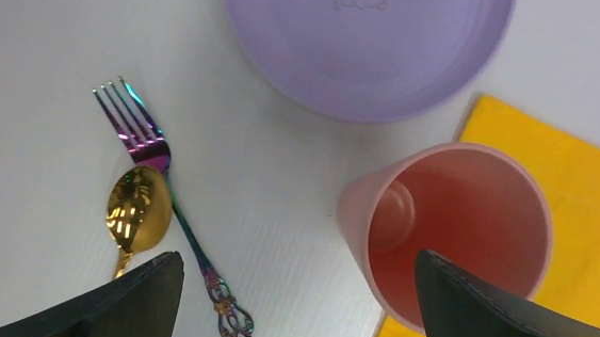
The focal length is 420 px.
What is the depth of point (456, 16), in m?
0.30
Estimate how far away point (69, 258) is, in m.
0.29
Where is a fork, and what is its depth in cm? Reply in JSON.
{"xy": [141, 133], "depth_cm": 28.4}
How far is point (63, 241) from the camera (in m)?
0.29
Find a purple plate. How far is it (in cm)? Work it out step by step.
Position in the image: (366, 36)
Edges: (238, 36), (500, 36)
Size in the image = 500 - 238 = 262 px
Actual size ~ 17.7 cm
Distance from the camera = focal length * actual size / size in the image = 420 * 17.7 / 262 = 28.4 cm
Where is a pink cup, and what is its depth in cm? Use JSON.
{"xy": [463, 202], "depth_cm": 24.1}
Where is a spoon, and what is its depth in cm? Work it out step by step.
Position in the image: (138, 208)
Edges: (107, 224), (171, 215)
Size in the image = sqrt((171 - 107)**2 + (224 - 215)**2) = 65 px
Actual size ~ 4.3 cm
Distance from the camera = focal length * actual size / size in the image = 420 * 4.3 / 65 = 27.8 cm
